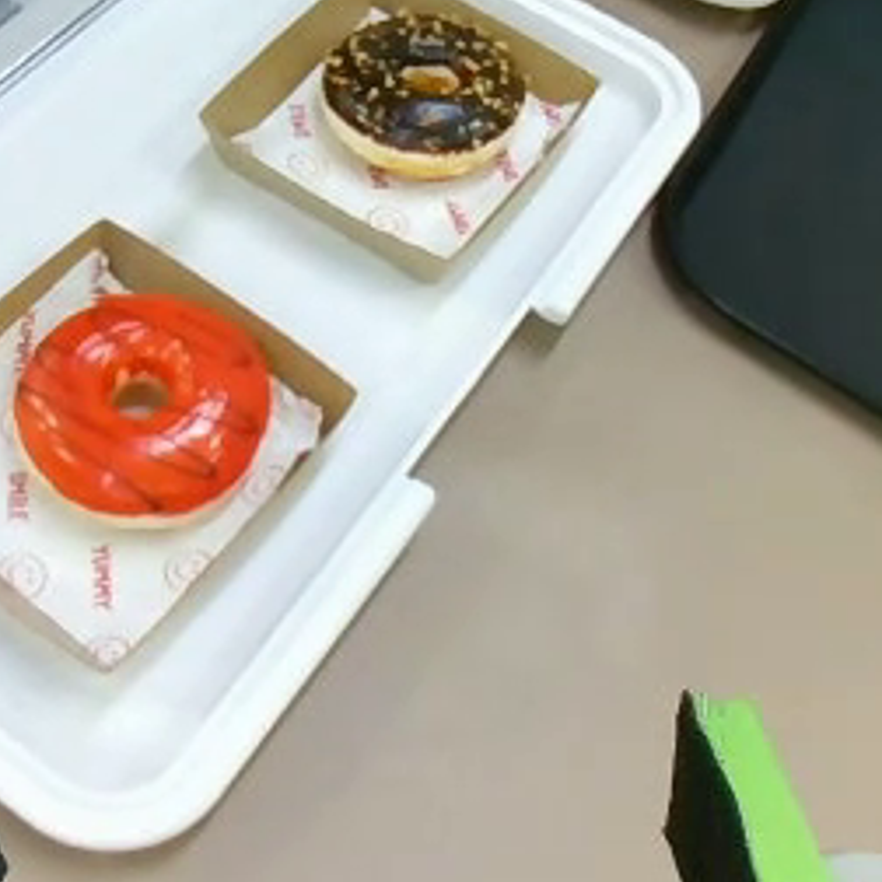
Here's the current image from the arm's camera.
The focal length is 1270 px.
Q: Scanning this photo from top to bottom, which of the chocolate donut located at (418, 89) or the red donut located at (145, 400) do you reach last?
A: the red donut
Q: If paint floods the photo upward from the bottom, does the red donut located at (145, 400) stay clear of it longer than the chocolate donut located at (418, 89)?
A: no
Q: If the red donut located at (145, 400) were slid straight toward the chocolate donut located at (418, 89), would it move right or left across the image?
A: right
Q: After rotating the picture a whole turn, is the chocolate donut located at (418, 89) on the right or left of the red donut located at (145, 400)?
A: right
